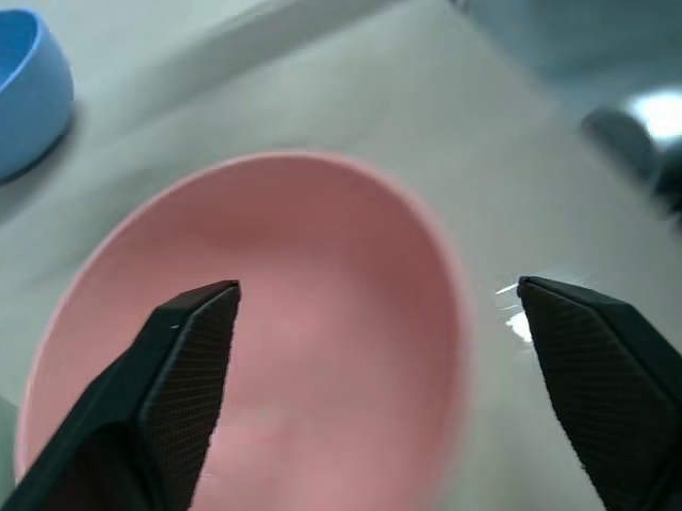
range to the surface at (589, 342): 7.4 cm.
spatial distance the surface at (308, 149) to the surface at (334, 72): 6.6 cm.
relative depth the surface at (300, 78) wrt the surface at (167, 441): 21.4 cm.
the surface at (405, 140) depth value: 22.2 cm.
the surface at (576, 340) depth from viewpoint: 7.8 cm.
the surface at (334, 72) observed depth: 27.0 cm.
